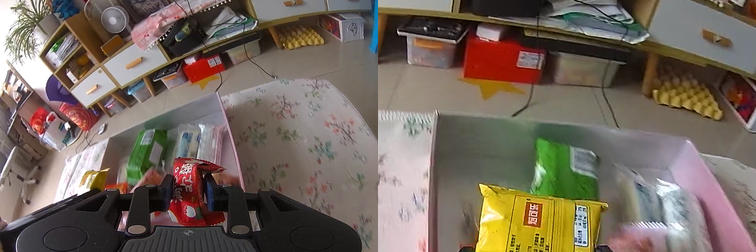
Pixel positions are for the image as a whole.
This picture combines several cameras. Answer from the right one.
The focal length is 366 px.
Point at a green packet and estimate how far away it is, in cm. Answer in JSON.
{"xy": [565, 170], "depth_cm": 26.7}
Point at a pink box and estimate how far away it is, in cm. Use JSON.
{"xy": [719, 190], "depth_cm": 30.7}
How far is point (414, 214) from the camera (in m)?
0.263
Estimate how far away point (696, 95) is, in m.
1.231
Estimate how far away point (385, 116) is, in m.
0.332
